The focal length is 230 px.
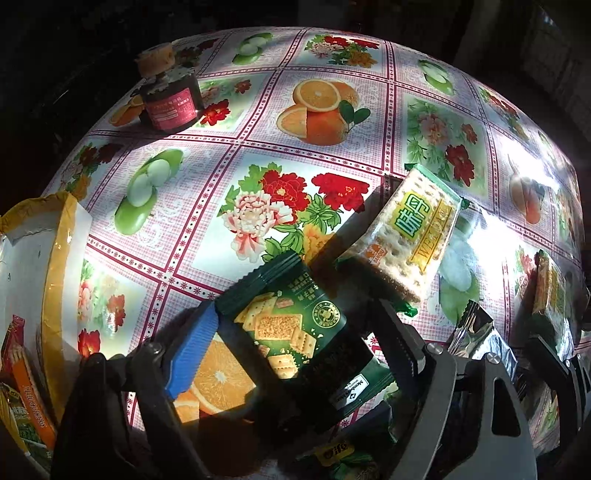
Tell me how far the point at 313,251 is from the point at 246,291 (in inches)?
1.81

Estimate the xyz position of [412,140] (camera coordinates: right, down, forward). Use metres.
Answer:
(0.108, -0.093, 0.169)

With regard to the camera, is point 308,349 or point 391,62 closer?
point 308,349

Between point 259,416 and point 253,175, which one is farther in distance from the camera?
point 253,175

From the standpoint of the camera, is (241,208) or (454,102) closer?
(241,208)

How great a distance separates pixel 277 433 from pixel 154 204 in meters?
0.172

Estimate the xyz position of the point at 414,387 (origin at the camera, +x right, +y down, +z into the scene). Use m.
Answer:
(0.043, 0.051, 0.060)

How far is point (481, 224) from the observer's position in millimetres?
144

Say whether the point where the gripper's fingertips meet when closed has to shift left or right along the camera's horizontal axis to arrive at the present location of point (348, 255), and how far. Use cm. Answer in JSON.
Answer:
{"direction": "right", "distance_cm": 2.8}

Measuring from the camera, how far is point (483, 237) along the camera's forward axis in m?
0.139

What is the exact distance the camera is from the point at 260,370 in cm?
10.5

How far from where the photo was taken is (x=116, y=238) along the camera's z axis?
0.441 ft

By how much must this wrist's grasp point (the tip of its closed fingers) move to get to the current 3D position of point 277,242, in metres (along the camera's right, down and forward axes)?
(-0.009, -0.036, 0.006)

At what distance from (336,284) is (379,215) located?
0.046m

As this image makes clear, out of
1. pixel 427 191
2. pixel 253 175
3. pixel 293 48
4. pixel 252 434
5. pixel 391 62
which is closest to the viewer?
pixel 252 434

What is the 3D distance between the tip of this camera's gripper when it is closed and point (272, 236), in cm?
4.1

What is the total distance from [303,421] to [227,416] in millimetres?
41

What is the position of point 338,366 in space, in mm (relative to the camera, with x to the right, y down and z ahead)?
(22, 59, 96)

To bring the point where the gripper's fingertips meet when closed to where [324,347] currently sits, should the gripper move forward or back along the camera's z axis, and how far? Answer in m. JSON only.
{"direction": "back", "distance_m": 0.030}

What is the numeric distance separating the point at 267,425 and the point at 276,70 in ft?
1.025

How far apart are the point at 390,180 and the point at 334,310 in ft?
0.367

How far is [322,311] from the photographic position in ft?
0.354

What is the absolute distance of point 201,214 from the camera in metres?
0.143

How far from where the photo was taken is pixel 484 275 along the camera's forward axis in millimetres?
126

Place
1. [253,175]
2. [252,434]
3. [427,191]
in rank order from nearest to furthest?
[252,434] → [427,191] → [253,175]

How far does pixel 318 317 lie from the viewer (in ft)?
0.350

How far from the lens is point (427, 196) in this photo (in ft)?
0.421
